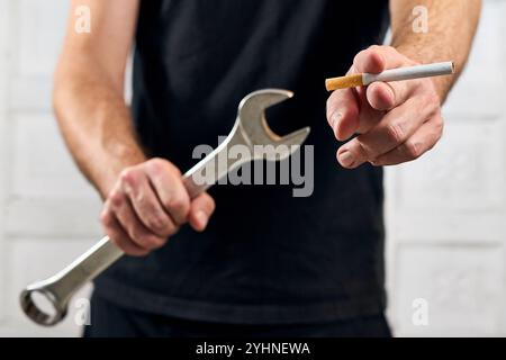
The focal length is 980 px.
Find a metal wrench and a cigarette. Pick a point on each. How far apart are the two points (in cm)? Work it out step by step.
Metal wrench: at (193, 183), depth ≈ 80.5 cm
Cigarette: at (391, 75), depth ≈ 62.2 cm
Difference across the image ≈ 15.3 cm
Depth difference = 80.5 - 62.2 = 18.3 cm
Straight-line distance = √(difference across the image² + depth difference²) = √(15.3² + 18.3²) = 23.9 cm
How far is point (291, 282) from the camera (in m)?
0.926
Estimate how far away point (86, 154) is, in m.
0.907
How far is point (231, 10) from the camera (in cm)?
95.8
